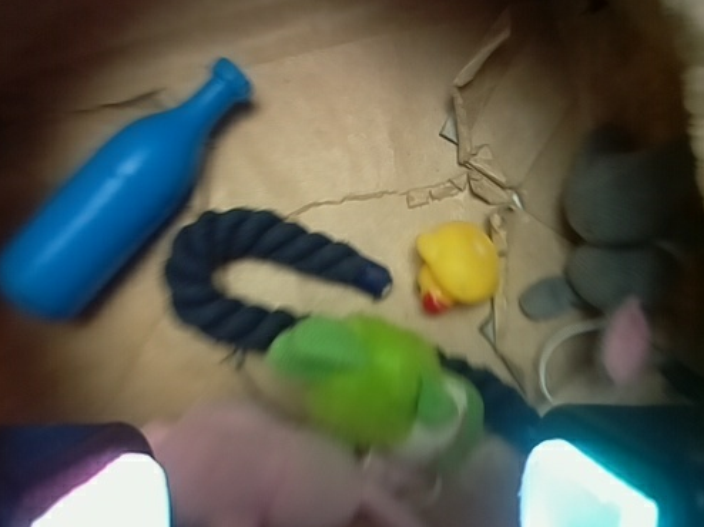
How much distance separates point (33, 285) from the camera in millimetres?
153

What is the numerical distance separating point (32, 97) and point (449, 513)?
0.243 metres

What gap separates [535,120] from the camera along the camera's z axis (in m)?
0.196

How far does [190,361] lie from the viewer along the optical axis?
0.612 feet

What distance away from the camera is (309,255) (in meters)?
0.187

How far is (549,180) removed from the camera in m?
0.195

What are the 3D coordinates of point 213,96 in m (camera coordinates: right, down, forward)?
(-0.053, -0.064, 0.178)

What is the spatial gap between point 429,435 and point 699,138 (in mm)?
107

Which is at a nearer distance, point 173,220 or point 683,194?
point 683,194

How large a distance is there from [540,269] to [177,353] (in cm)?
15.2

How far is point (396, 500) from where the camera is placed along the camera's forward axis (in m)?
0.183

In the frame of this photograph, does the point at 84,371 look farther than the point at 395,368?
Yes

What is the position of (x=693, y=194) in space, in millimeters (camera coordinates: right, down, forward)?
(107, -22, 147)

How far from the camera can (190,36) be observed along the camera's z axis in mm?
190

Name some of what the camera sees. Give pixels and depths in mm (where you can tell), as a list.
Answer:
- green animal (368, 381): 142 mm
- yellow duck (458, 264): 174 mm
- dark blue rope (193, 272)
- grey plush (626, 222): 160 mm
- pink bunny (275, 484)
- blue bottle (106, 207): 163 mm

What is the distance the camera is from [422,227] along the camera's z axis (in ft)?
0.648

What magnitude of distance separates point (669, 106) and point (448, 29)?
0.291 feet
